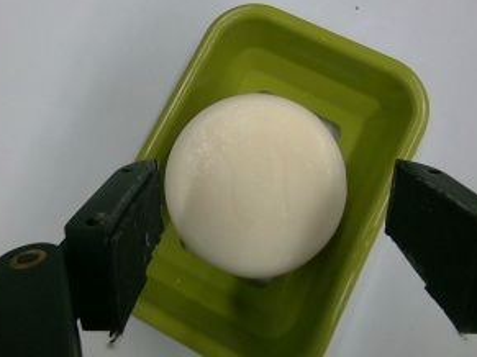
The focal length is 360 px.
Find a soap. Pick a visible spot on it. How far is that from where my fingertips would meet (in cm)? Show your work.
Where the fingertips would meet: pixel (274, 184), depth ≈ 11.4 cm
Soap: pixel (254, 185), depth ≈ 12.2 cm
Ahead = object depth − fingertip depth = 12.2 − 11.4 = 0.8 cm
Right of the fingertips ≈ -0.6 cm
Down from the fingertips ≈ 0.1 cm
Total distance = √(ahead² + right² + down²) = √(0.8² + (-0.6)² + 0.1²) = 1.0 cm
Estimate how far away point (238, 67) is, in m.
0.17
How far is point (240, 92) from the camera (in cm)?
17.1
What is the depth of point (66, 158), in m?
0.18
